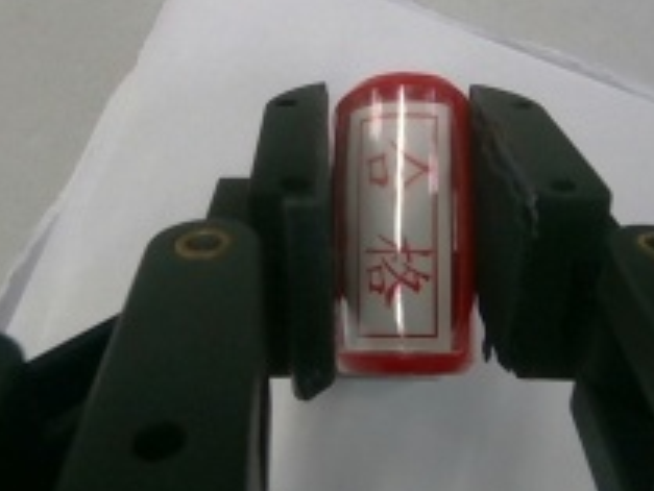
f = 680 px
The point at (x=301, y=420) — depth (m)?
0.135 metres
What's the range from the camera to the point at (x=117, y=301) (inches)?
5.4 inches
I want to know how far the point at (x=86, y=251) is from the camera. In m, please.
0.139 metres
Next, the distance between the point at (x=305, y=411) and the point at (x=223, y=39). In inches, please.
3.2 inches
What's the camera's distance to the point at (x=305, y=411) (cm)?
13.5 centimetres
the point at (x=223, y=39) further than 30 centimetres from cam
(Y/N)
N
